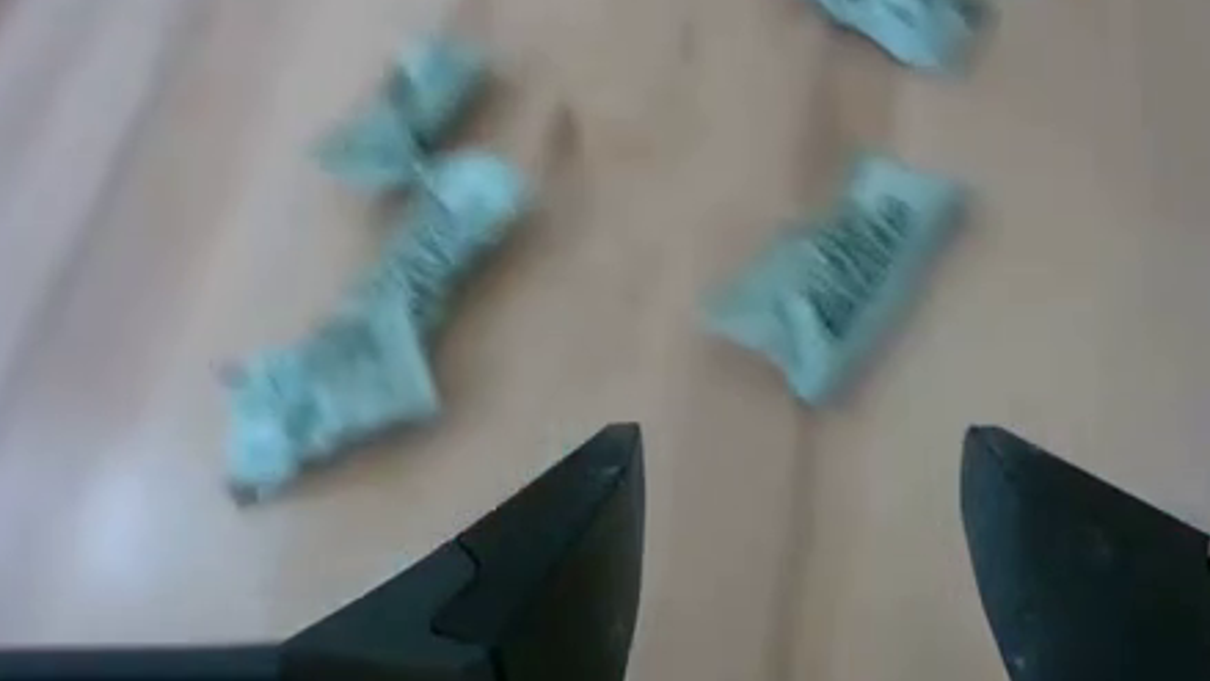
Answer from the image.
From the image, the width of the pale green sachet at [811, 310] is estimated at 2.8 cm.
